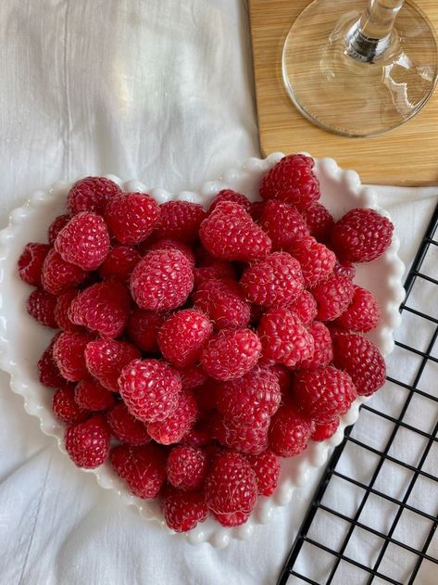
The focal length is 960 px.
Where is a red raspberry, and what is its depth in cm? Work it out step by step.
Location: (231, 489)
Opposite edges: (231, 451), (231, 525)
Size in the image = 525 - 451 = 74 px
Physical size ≈ 2.7 cm
Distance from the camera = focal length × physical size / size in the image = 960 × 2.7 / 74 = 35.0 cm
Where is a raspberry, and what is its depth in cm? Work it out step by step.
Location: (233, 235)
Opposite edges: (205, 220), (269, 252)
Size in the image = √((269 - 205)² + (252 - 220)²) = 72 px
Physical size ≈ 2.6 cm
Distance from the camera = focal length × physical size / size in the image = 960 × 2.6 / 72 = 34.7 cm
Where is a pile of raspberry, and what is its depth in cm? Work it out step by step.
Location: (204, 336)
Opposite edges: (54, 402), (390, 241)
Size in the image = √((390 - 54)² + (402 - 241)²) = 373 px
Physical size ≈ 14.0 cm
Distance from the camera = focal length × physical size / size in the image = 960 × 14.0 / 373 = 36.0 cm
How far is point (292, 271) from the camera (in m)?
0.347
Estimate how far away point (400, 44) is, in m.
0.424
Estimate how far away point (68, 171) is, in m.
0.430
